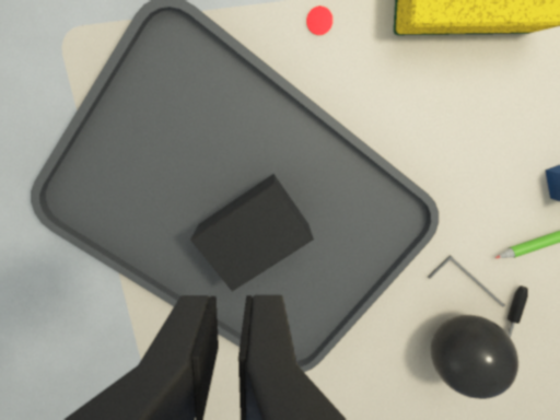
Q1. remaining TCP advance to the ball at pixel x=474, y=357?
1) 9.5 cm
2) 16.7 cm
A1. 2)

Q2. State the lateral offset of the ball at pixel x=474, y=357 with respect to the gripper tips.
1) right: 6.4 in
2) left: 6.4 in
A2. 1)

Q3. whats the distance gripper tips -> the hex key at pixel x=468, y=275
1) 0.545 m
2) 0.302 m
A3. 2)

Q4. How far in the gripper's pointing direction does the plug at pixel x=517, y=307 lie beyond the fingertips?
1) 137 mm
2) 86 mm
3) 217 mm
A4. 3)

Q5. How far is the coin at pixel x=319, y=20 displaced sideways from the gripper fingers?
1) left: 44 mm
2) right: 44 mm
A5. 2)

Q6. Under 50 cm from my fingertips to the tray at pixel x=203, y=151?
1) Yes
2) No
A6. 1)

